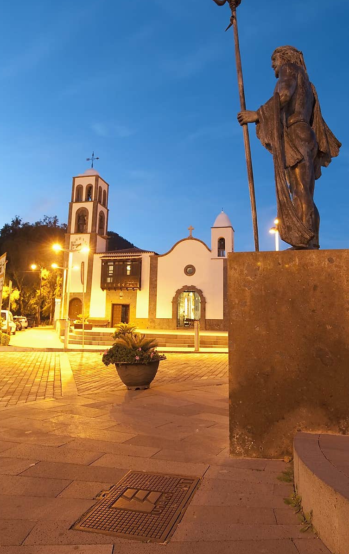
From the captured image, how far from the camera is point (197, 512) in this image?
8.35 ft

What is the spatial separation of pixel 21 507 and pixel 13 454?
4.13 ft

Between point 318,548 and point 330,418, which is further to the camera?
point 330,418

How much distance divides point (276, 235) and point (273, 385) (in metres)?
14.2

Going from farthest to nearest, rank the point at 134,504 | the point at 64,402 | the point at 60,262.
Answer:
1. the point at 60,262
2. the point at 64,402
3. the point at 134,504

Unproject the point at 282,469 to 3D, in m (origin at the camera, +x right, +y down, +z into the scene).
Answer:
(0.95, 1.69, 3.27)

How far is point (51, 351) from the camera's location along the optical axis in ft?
54.2

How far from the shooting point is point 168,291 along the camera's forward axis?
33.6m

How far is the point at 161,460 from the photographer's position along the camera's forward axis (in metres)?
3.58

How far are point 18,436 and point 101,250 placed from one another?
34.2 metres

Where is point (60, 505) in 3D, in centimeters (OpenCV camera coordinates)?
(-81, 163, 263)

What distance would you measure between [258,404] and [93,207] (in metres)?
35.4

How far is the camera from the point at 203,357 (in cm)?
1520

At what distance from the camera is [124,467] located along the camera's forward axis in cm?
336

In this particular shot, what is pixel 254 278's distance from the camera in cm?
373

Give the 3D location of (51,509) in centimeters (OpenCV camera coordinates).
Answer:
(-86, 162, 257)

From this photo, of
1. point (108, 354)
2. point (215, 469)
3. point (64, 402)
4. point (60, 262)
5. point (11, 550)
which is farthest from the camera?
point (60, 262)

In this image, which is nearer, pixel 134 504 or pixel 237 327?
pixel 134 504

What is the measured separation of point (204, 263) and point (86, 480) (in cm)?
3048

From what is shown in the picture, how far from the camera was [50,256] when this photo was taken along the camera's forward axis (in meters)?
52.6

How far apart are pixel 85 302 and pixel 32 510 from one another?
33.4 metres

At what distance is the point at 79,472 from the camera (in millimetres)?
3243

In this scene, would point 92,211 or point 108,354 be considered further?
point 92,211
